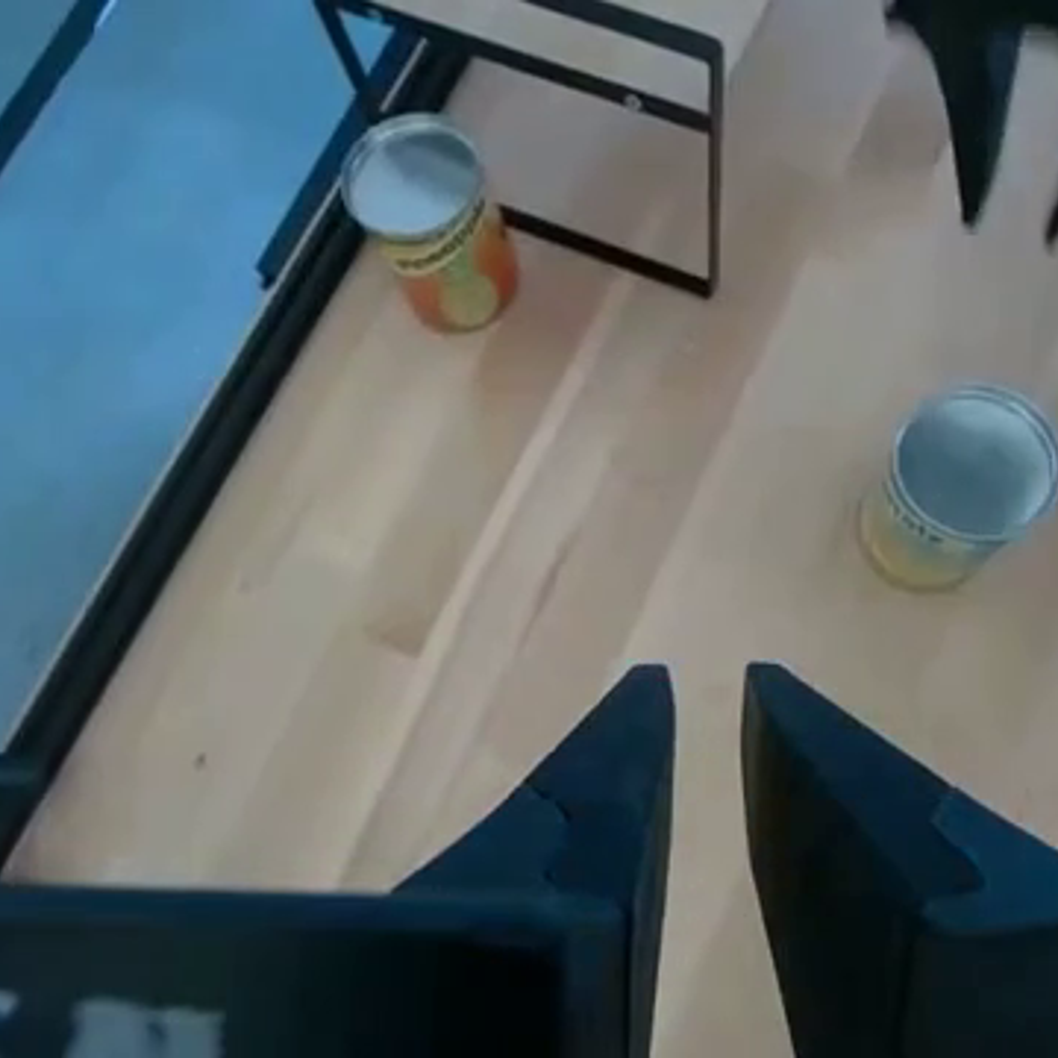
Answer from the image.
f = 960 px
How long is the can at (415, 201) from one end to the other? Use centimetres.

Approximately 11.4 centimetres

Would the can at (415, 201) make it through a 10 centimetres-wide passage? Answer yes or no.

Yes

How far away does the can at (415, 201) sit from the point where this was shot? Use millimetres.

Approximately 451 millimetres

